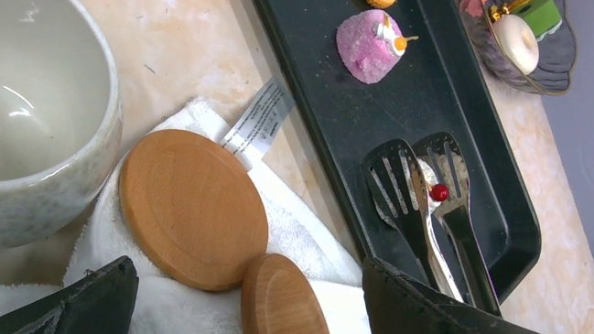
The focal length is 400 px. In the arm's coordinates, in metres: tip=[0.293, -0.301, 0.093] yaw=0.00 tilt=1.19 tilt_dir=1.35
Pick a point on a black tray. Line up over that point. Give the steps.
Black tray: at (428, 100)
Where the gripper would land: (204, 276)
Gap right in the image ≈ 0.239 m
Gap up in the image ≈ 0.184 m
Image right, in the arm's axes = (cos(yaw), sin(yaw)) = (cos(0.00), sin(0.00)) = (1.000, 0.000)
Image up, in the arm's axes = (-sin(yaw), cos(yaw)) = (0.000, 1.000)
Move = gap right * image right + gap up * image up = 0.239 * (1.000, 0.000) + 0.184 * (0.000, 1.000) = (0.239, 0.184) m
New position = tip + move = (0.293, -0.301) + (0.239, 0.184) = (0.532, -0.117) m
Distance to move = sqrt(0.239^2 + 0.184^2) = 0.302 m
Lined up to begin with (within 0.02 m)? 0.302 >= 0.02, so no
